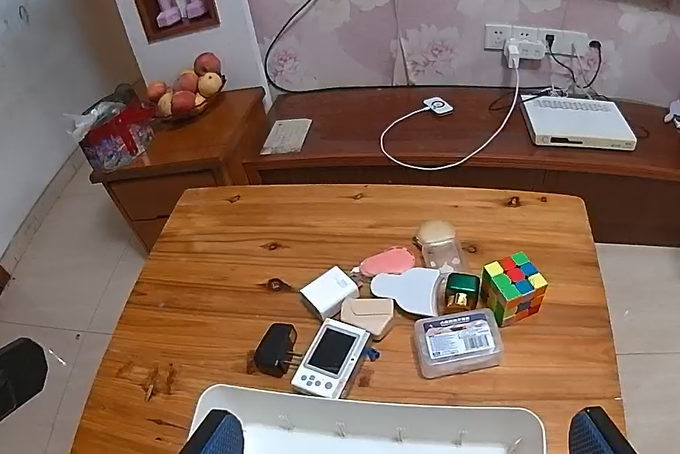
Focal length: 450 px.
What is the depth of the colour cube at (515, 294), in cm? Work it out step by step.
Physical size ≈ 7.0 cm
Edges: (499, 260), (526, 317)
Apparent size = sqrt((526 - 499)^2 + (317 - 260)^2) = 63 px
Depth = focal length * physical size / apparent size = 450 * 7.0 / 63 = 50.0 cm
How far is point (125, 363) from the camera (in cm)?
47.8
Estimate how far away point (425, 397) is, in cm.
44.6
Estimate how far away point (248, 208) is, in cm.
62.9
